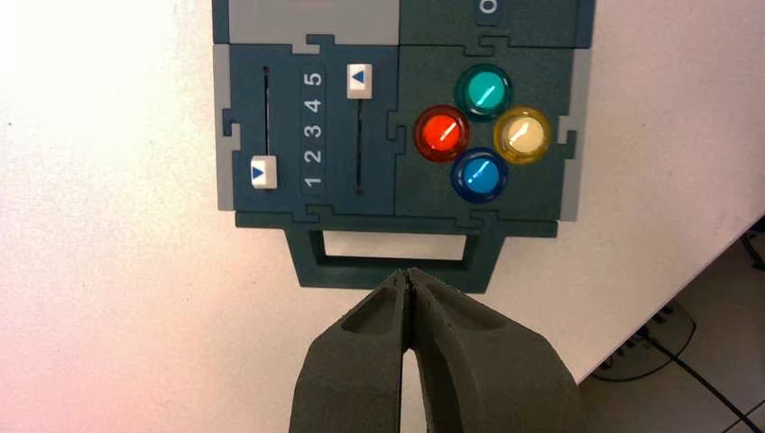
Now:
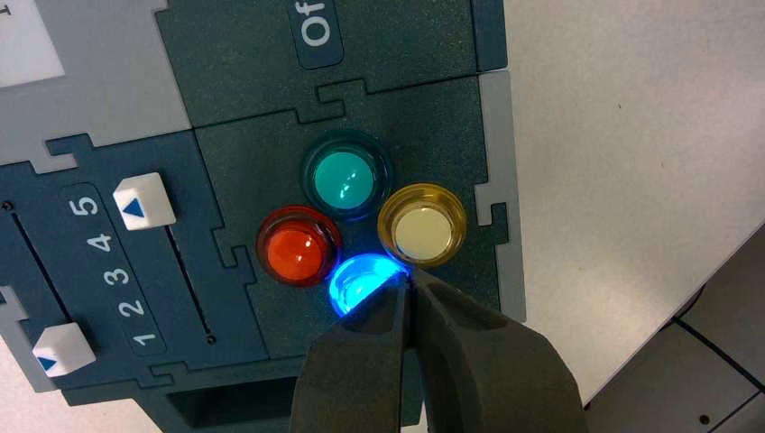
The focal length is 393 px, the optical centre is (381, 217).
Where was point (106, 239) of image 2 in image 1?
[317, 103]
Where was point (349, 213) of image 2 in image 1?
[479, 116]
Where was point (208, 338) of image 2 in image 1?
[357, 190]
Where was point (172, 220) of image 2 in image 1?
[370, 96]
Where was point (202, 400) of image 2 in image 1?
[320, 254]
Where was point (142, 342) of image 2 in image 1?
[310, 184]
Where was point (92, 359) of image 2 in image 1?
[275, 186]
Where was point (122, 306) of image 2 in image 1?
[307, 153]
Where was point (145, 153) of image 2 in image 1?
[365, 54]
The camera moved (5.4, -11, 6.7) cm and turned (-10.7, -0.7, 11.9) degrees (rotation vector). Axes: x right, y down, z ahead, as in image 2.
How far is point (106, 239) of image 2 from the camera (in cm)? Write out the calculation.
In image 1: (317, 103)
Lens distortion: small
With the camera's turn undone = (317, 103) rotated by (10.7, 0.7, -11.9) degrees = (286, 36)
Disparity in y = 36 − 239 = -203 px
Pixels from centre = 36 − 217 = -181 px
Depth = (focal length × move down − pixels from centre × move ahead) ÷ disparity = (393 × (-11) − (-181) × 6.7) ÷ (-203) = (-4323 − (-1212.7)) ÷ (-203) = -3110.3 ÷ (-203) = 15.3 cm
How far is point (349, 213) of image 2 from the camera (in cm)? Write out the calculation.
In image 1: (479, 116)
Lens distortion: small
With the camera's turn undone = (479, 116) rotated by (10.7, 0.7, -11.9) degrees = (459, 12)
Disparity in y = 12 − 213 = -201 px
Pixels from centre = 12 − 217 = -205 px
Depth = (focal length × move down − pixels from centre × move ahead) ÷ disparity = (393 × (-11) − (-205) × 6.7) ÷ (-201) = (-4323 − (-1373.5)) ÷ (-201) = -2949.5 ÷ (-201) = 14.7 cm
